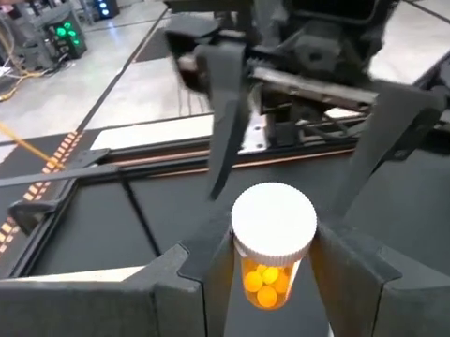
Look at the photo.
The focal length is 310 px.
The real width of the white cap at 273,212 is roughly 1 inch.
